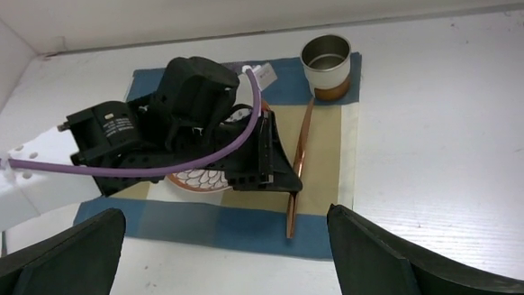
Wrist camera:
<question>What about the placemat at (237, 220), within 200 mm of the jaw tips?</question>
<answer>nope</answer>
